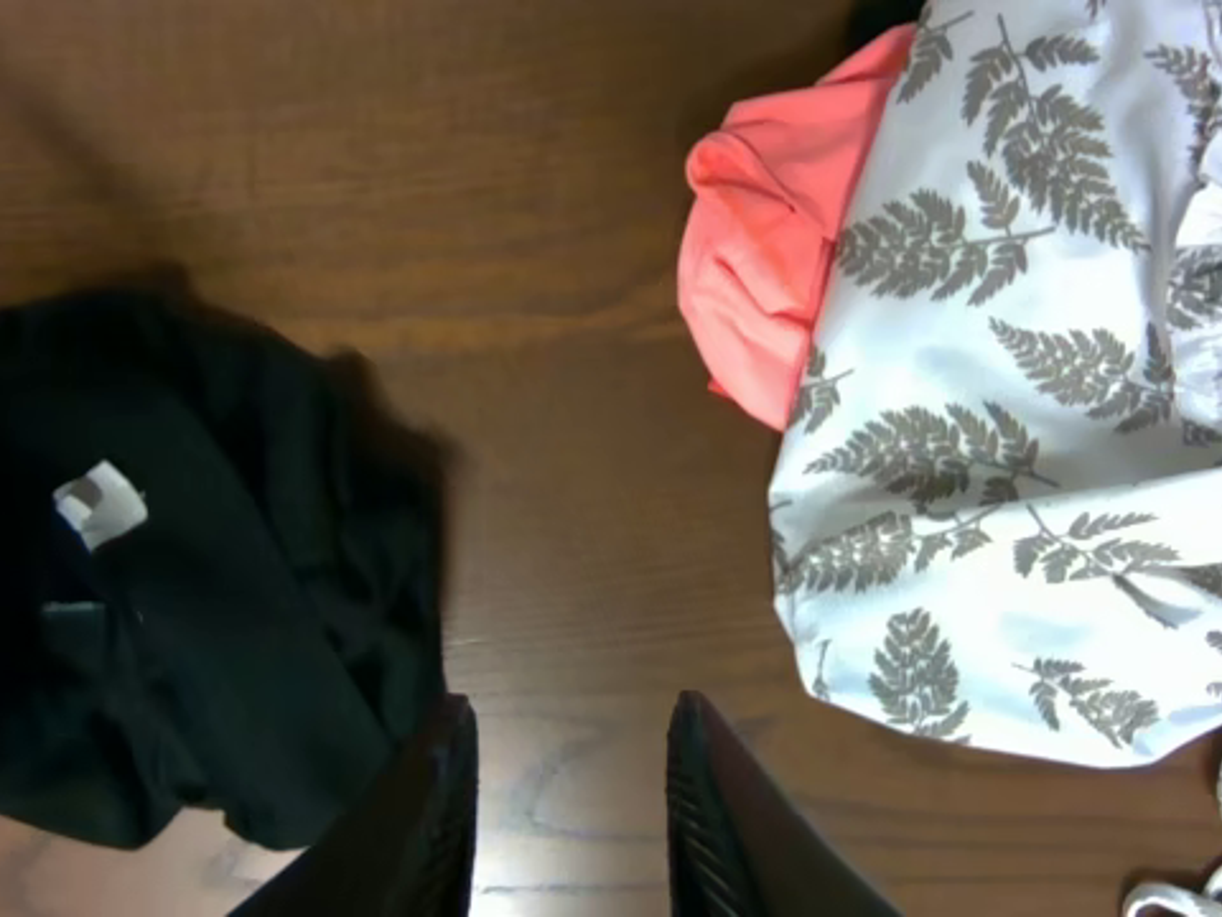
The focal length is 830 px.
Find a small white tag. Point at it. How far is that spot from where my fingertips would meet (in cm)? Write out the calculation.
Where the fingertips would meet: at (570, 757), depth ≈ 9.5 cm
Small white tag: at (103, 510), depth ≈ 33.2 cm
Forward = object depth − fingertip depth = 33.2 − 9.5 = 23.7 cm
Right of the fingertips ≈ -19.0 cm
Down from the fingertips ≈ -1.2 cm
Total distance = √(forward² + right² + down²) = √(23.7² + (-19.0)² + (-1.2)²) = 30.4 cm
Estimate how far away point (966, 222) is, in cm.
32.4
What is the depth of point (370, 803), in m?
0.070
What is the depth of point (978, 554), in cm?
32.8
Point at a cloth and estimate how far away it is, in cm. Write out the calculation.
Position in the image: (775, 166)
Edge pixels: (688, 175), (838, 225)
Size in the image = √((838 − 688)² + (225 − 175)²) = 158 px
Real size ≈ 6.8 cm
Distance from the camera = focal length × real size ÷ size in the image = 830 × 6.8 ÷ 158 = 35.7 cm
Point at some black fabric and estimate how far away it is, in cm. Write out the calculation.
Position in the image: (62, 686)
Edge pixels: (77, 835), (192, 310)
Size in the image = √((192 − 77)² + (835 − 310)²) = 537 px
Real size ≈ 22.5 cm
Distance from the camera = focal length × real size ÷ size in the image = 830 × 22.5 ÷ 537 = 34.8 cm
